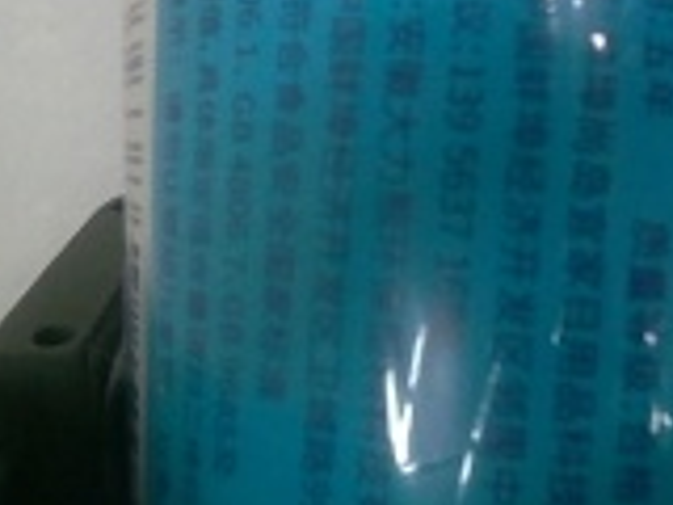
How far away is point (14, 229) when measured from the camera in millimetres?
127

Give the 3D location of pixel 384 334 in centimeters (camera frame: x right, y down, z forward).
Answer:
(0.3, 0.5, 5.5)

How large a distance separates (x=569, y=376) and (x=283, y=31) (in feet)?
0.089

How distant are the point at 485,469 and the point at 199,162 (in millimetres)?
27

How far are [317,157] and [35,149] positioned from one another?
0.266ft

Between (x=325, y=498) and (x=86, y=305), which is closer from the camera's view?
(x=325, y=498)

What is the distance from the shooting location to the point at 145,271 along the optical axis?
6.9 cm

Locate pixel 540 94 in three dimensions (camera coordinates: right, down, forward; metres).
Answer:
(0.012, -0.009, 0.052)

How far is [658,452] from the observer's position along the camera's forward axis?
5.4 cm

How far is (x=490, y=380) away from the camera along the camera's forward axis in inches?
2.14

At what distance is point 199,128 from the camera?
6.2cm

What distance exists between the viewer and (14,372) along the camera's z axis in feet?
0.240

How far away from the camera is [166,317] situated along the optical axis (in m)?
0.066

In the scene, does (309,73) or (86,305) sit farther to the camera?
(86,305)

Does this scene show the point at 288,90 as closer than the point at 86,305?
Yes

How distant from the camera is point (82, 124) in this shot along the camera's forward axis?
12.6 cm

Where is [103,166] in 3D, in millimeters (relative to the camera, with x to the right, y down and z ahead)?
(-32, -12, 127)

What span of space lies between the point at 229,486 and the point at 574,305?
0.026 m

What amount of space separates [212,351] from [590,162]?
1.09 inches

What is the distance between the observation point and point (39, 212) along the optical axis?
0.418 ft
